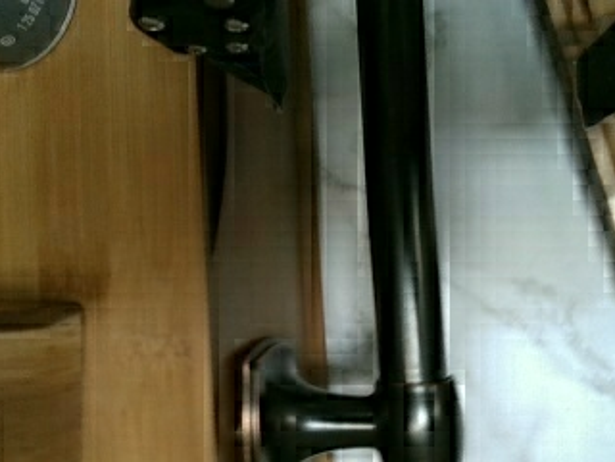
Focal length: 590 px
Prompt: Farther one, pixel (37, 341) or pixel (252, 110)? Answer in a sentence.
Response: Between pixel (37, 341) and pixel (252, 110), the greater distance from the camera belongs to pixel (252, 110).

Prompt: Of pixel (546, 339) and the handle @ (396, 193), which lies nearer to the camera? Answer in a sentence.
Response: From the camera's viewpoint, the closer of pixel (546, 339) and the handle @ (396, 193) is the handle @ (396, 193).

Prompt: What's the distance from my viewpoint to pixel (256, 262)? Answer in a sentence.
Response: The estimated depth of pixel (256, 262) from the camera is 197mm.

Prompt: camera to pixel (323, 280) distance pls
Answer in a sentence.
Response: Seen from the camera, pixel (323, 280) lies at a depth of 272mm.

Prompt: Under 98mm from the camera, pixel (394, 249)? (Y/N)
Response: N

